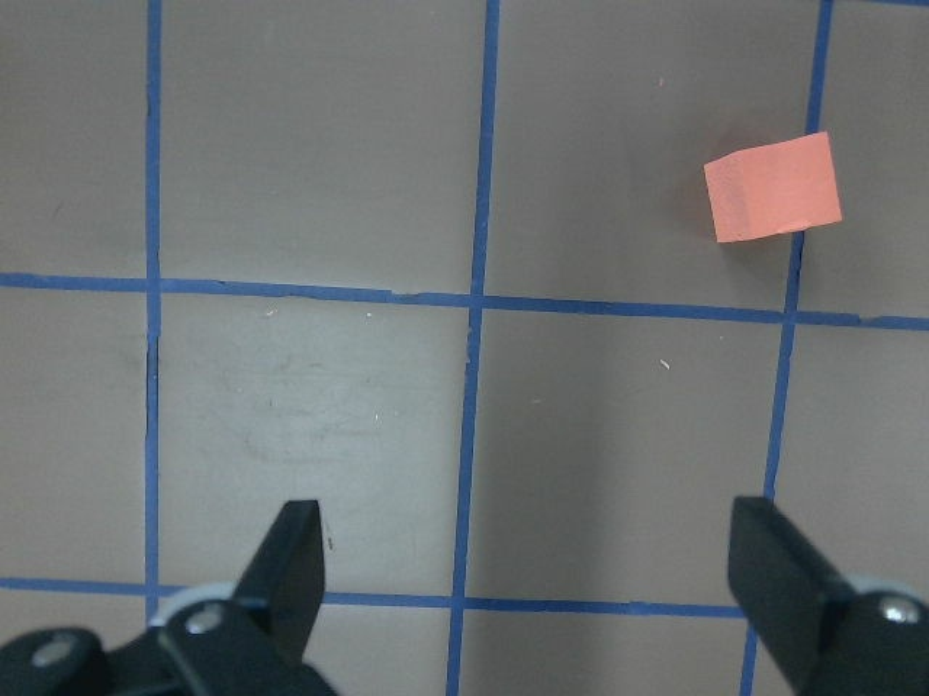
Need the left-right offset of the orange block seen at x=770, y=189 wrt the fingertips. 6.9 inches to the right
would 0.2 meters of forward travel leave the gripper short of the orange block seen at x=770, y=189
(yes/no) yes
